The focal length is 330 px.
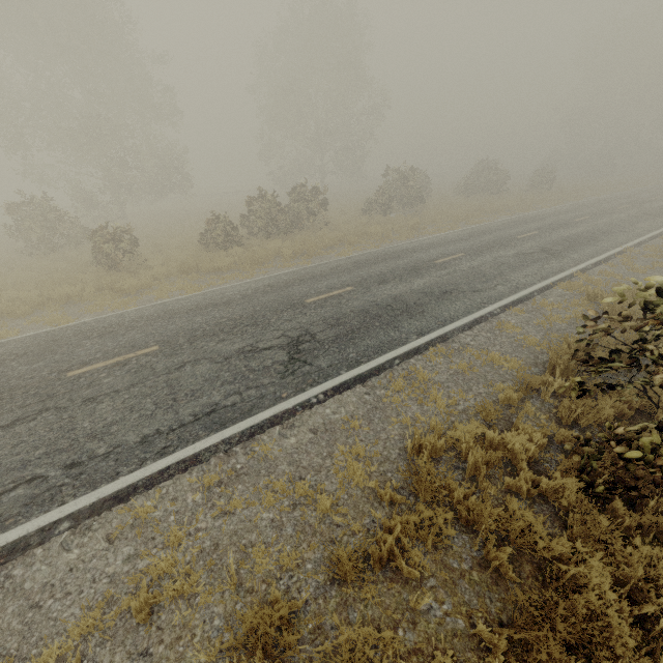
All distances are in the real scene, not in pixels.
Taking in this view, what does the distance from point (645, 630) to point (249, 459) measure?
15.4 ft

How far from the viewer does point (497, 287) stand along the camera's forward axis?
10.2 meters

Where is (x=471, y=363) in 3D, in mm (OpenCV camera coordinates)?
(2931, 660, 6922)

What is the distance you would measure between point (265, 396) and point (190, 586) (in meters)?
3.00

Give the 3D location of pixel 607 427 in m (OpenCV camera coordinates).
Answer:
(3.56, 1.23, 4.27)

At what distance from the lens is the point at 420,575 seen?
3.39 m

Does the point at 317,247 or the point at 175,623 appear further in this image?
the point at 317,247

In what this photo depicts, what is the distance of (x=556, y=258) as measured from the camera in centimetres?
1257

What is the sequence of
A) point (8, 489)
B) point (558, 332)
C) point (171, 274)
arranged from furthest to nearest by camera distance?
point (171, 274), point (558, 332), point (8, 489)

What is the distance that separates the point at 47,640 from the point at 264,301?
25.9ft

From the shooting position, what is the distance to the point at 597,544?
354 centimetres

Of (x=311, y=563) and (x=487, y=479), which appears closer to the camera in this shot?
(x=311, y=563)

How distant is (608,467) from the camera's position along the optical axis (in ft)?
14.3

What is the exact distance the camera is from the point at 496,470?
4574 millimetres

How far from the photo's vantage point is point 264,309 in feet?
31.1

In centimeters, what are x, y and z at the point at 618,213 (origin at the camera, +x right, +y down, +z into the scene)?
(1699, -695, 1959)

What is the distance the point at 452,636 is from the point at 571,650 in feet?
3.44

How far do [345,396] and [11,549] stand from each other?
4808 millimetres

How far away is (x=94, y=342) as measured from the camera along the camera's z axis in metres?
8.22

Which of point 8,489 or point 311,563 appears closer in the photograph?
point 311,563

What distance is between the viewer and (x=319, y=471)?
15.6 feet

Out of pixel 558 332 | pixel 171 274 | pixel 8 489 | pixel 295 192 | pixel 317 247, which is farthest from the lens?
pixel 295 192

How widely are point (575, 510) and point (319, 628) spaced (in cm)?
304
